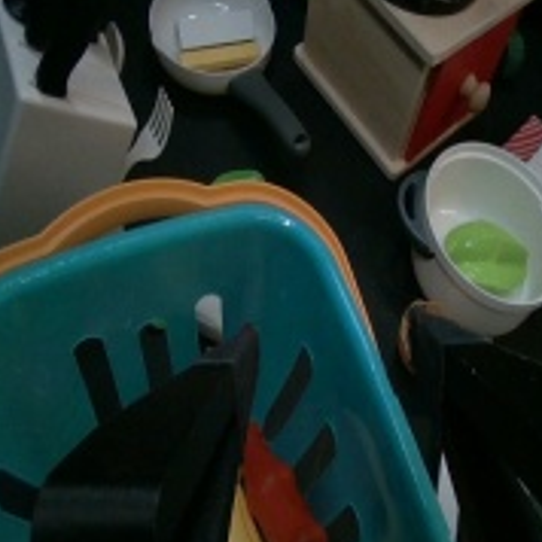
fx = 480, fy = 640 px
Input: Checking: how far is the teal basket at column 108, row 330 from the white pot at column 491, row 245? Don't use digits.
Output: Twenty-eight centimetres.
Input: I'd like to know the distance between the white knife block at column 31, row 111 and the spot at column 449, row 138. Don't use digits.
Output: Thirty-four centimetres.
Input: At what distance from the camera does the white knife block at column 31, row 111 appear? Don't use digits.
Output: Twenty-six centimetres.
Input: What's the range from the camera to the white pot at column 491, row 245? Don't use digits.
Output: Thirty-six centimetres.
Input: Ranking the spot at column 406, row 105 and the teal basket at column 108, row 330 by distance from the camera, which comes out farther?
Output: The spot at column 406, row 105.
Input: Is it the case that the spot at column 534, row 150 lies farther from the camera than the spot at column 363, row 528? Write 1 for yes and 0 for no.
Output: 1
